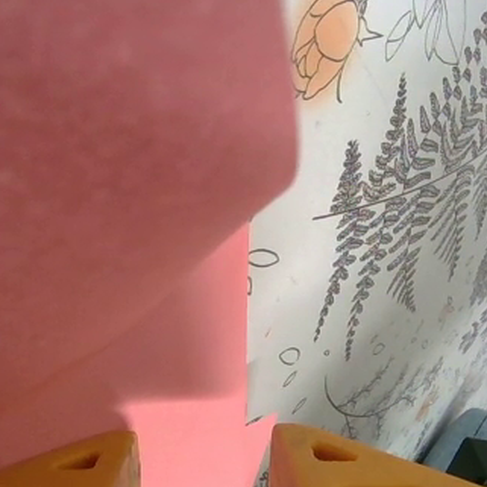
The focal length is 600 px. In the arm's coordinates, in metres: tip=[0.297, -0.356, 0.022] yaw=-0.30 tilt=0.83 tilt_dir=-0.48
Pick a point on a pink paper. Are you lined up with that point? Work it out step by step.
Pink paper: at (17, 143)
Where the gripper would land, going straight down: (165, 426)
Offset right in the picture ≈ -0.015 m
Offset up in the picture ≈ 0.056 m
Picture right, in the arm's axes = (cos(yaw), sin(yaw)) = (cos(-0.30), sin(-0.30)) = (0.955, -0.296)
Picture up, in the arm's axes = (-sin(yaw), cos(yaw)) = (0.296, 0.955)
Move = offset right · picture right + offset up · picture up = -0.015 · (0.955, -0.296) + 0.056 · (0.296, 0.955) = (0.002, 0.058) m
Target = tip + move = (0.297, -0.356) + (0.002, 0.058) = (0.299, -0.298) m
Length of the move = √(0.002² + 0.058²) = 0.058 m
Lined up (within 0.02 m)? 0.058 ≥ 0.02, so no
